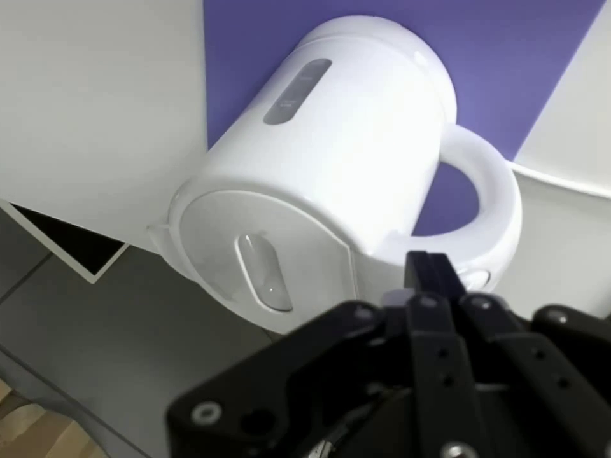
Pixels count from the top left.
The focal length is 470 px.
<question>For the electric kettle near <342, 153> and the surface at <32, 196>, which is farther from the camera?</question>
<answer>the surface at <32, 196></answer>
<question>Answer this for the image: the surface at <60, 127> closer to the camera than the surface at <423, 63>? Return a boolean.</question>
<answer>false</answer>
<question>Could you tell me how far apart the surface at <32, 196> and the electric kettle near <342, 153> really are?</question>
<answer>approximately 57.4 centimetres</answer>
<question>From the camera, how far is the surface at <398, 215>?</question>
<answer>approximately 23.5 centimetres</answer>
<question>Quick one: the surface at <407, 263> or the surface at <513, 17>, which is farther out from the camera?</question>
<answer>the surface at <513, 17></answer>
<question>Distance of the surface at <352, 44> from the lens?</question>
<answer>approximately 29.0 centimetres</answer>
